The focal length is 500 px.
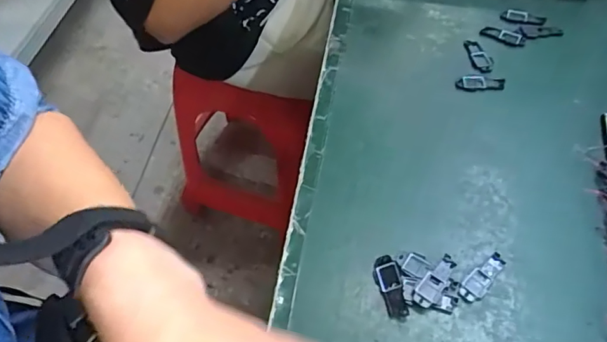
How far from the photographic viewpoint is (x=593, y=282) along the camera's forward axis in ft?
1.048

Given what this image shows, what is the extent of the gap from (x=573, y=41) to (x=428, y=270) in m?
0.281

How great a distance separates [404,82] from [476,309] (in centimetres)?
20.4

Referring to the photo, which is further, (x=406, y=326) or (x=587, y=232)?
(x=587, y=232)

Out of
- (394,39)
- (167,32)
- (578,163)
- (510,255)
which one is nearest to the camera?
(510,255)

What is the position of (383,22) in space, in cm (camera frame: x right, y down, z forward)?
(7.6, -13.9, 47.3)

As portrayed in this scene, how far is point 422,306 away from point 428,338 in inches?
0.75

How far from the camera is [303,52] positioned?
0.730 m

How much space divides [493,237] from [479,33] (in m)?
0.213

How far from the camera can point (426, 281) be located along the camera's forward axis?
318mm

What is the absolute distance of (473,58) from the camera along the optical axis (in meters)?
0.441

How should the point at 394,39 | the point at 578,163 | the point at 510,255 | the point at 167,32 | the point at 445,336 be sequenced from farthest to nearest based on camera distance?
the point at 167,32
the point at 394,39
the point at 578,163
the point at 510,255
the point at 445,336

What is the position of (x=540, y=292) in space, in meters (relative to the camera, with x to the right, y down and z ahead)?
(0.149, 0.076, 0.317)

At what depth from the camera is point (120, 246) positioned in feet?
0.763

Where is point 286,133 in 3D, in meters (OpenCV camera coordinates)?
(-0.029, -0.062, 0.827)

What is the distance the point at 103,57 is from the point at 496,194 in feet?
4.723

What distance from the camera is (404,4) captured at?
0.485 m

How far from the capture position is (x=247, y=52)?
750mm

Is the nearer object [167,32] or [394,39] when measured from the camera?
[394,39]

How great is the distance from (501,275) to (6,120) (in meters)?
0.317

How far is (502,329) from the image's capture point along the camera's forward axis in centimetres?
30.2

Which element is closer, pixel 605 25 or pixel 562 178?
pixel 562 178

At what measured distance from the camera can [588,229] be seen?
340 millimetres
